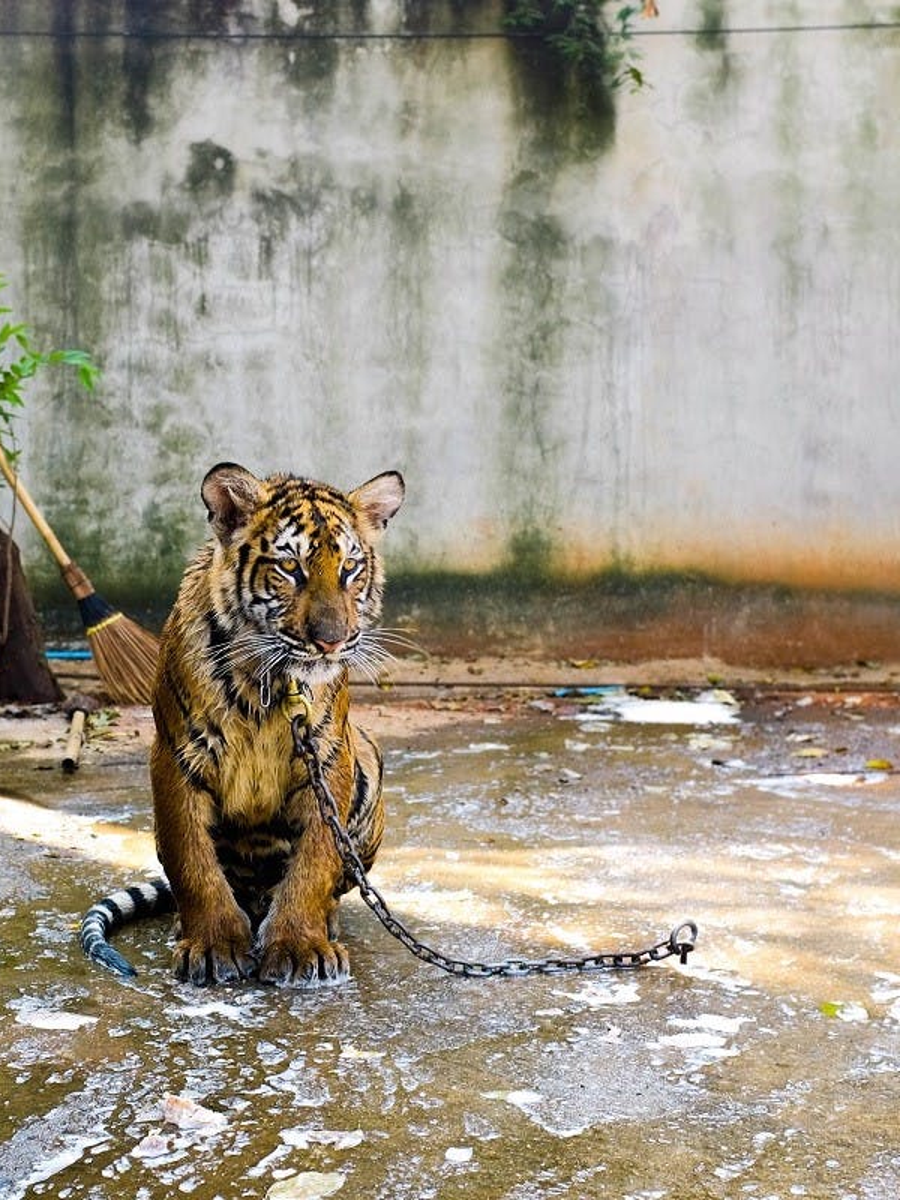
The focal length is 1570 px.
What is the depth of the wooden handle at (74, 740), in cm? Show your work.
Edge pixels: (82, 709), (68, 772)
True size ≈ 28.5 cm
Size in pixels = sqrt((82 - 68)^2 + (772 - 709)^2) = 65 px
Depth = focal length * true size / size in pixels = 1570 * 28.5 / 65 = 688.4 cm
